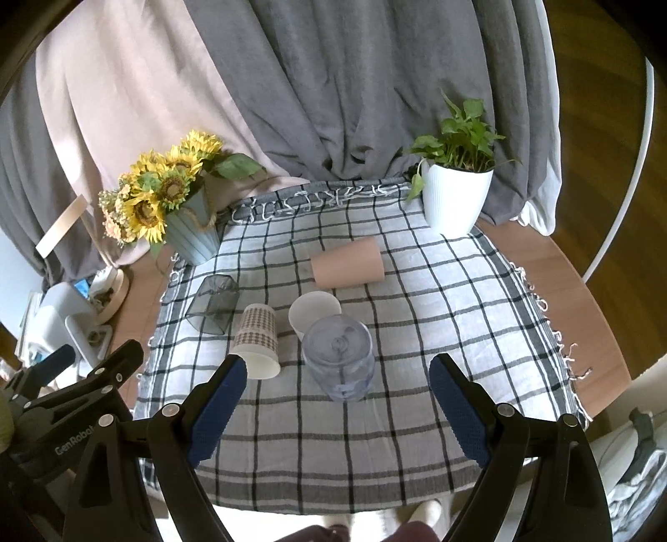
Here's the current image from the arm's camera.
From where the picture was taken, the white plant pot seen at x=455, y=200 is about 0.42 meters away.
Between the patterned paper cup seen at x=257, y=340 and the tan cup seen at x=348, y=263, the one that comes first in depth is the patterned paper cup.
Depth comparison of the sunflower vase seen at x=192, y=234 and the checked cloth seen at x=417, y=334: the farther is the sunflower vase.
